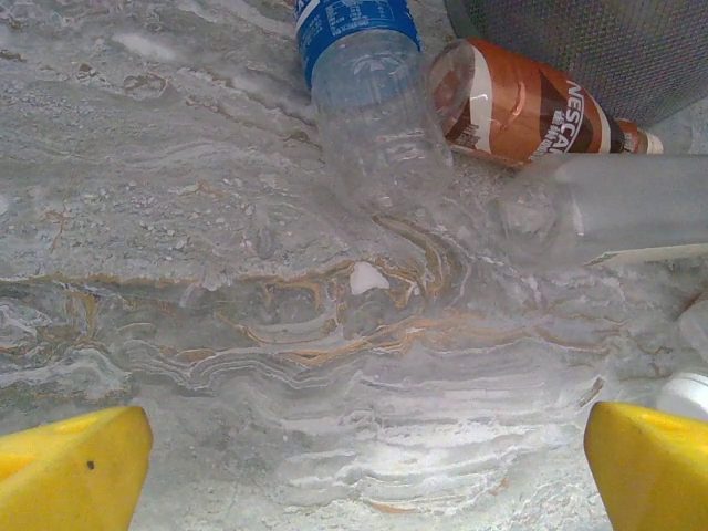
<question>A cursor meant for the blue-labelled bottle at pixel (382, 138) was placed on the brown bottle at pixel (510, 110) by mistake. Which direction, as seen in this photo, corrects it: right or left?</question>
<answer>left</answer>
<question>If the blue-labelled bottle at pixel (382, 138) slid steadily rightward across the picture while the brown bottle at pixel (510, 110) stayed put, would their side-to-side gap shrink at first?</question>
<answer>yes</answer>
